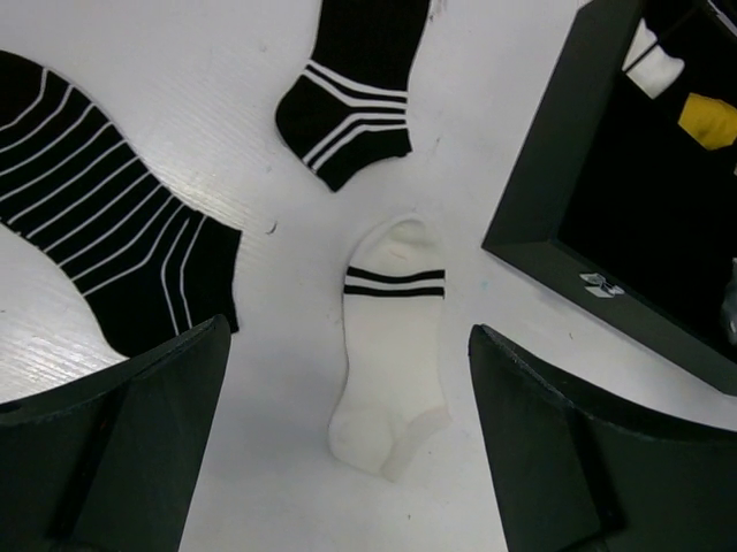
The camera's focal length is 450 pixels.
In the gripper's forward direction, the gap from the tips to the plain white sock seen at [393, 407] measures 2 inches.
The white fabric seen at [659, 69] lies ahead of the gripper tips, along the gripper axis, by 12 inches.
